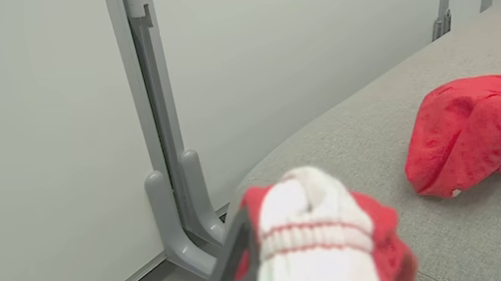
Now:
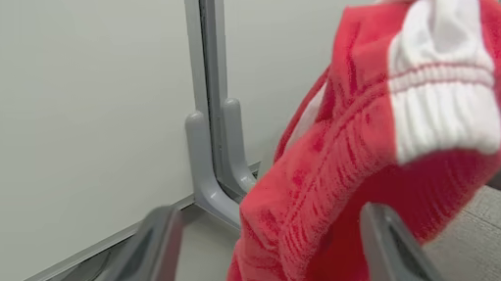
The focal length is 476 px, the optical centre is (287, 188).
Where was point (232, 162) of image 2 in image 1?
[199, 211]
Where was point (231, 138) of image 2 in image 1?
[194, 189]
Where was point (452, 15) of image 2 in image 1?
moved
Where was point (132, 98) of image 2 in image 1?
[86, 174]
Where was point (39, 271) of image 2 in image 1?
out of view
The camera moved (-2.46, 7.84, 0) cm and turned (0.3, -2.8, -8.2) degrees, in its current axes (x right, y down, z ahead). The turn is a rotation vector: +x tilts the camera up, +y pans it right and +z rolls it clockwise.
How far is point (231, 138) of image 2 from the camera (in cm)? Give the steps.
In image 1: (194, 189)
Lens distortion: small
Corrected for the turn = (194, 189) rotated by (-0.3, 2.8, 8.2) degrees = (218, 180)
Disparity in y = 180 − 138 = 42 px
Pixels from centre = 180 − 188 = -8 px
Depth = (focal length × move down − pixels from centre × move ahead) / disparity = (476 × 7.84 − (-8) × 0) / 42 = (3731.84 − 0) / 42 = 3731.84 / 42 = 88.9 cm
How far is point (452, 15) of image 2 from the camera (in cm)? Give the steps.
In image 1: it moved, so can't triangulate
Depth by eye ≈ 9.3 cm
